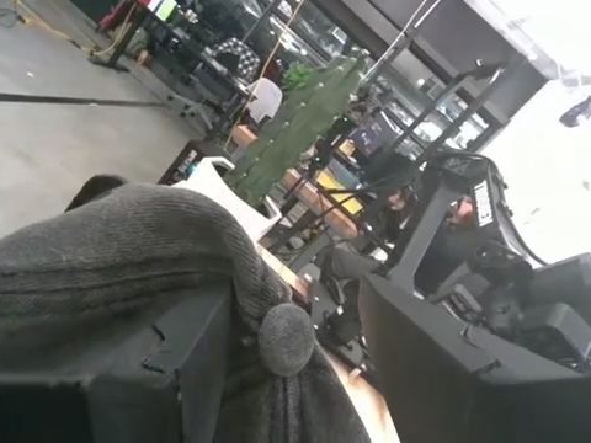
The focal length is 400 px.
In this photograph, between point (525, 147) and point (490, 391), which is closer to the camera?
point (490, 391)

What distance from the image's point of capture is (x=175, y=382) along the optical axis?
57mm

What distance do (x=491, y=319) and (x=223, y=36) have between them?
4.629 metres

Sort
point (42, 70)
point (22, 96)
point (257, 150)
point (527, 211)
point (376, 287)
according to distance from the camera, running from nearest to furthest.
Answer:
point (376, 287)
point (257, 150)
point (22, 96)
point (42, 70)
point (527, 211)

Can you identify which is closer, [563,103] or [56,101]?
[56,101]

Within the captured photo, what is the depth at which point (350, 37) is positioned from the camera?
4456mm

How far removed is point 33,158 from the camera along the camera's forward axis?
1969mm

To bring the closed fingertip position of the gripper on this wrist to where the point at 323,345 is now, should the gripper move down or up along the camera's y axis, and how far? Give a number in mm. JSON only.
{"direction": "down", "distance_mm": 189}

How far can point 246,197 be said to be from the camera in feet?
1.823

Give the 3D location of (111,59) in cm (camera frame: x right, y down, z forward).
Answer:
(-192.0, -168.8, 400.4)

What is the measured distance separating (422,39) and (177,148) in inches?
114.40

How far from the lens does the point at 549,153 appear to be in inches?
168.60

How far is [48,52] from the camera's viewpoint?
10.503ft

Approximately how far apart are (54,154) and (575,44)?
14.496 feet

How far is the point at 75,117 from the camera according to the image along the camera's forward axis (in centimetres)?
264.2

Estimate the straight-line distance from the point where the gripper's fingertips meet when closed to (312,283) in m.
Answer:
0.732

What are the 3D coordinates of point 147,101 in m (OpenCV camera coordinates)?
(-1.555, -1.254, 4.056)

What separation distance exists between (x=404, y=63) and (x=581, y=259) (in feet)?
14.832

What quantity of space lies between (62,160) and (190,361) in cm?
247.3

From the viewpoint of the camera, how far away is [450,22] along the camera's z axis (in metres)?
4.397

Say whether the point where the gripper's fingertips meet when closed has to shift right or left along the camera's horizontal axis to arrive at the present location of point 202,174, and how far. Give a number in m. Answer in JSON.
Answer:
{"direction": "left", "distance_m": 0.127}

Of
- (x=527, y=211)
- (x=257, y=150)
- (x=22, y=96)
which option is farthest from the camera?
(x=527, y=211)

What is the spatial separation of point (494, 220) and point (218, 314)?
0.576 meters

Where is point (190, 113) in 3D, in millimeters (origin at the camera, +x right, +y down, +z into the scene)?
(-1250, -1271, 4635)

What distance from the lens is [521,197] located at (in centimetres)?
431.5

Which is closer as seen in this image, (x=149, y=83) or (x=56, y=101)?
(x=56, y=101)

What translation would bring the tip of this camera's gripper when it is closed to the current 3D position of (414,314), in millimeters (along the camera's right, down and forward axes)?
(23, -1, -28)
